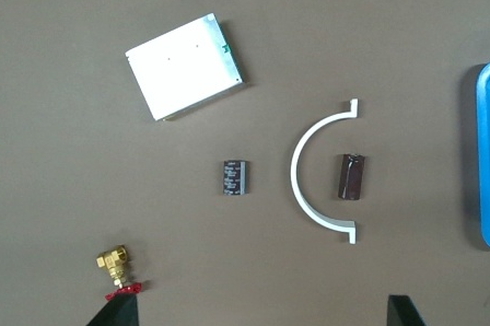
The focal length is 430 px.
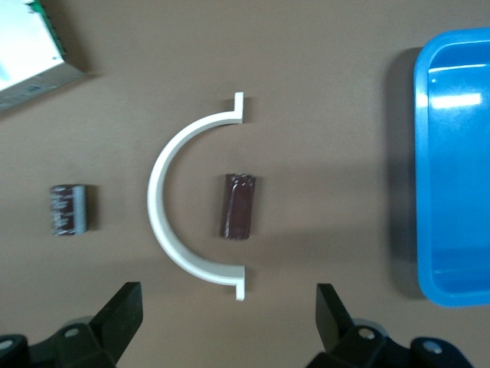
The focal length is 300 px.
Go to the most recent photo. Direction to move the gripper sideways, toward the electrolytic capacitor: left.
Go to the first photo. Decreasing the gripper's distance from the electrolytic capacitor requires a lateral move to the right.
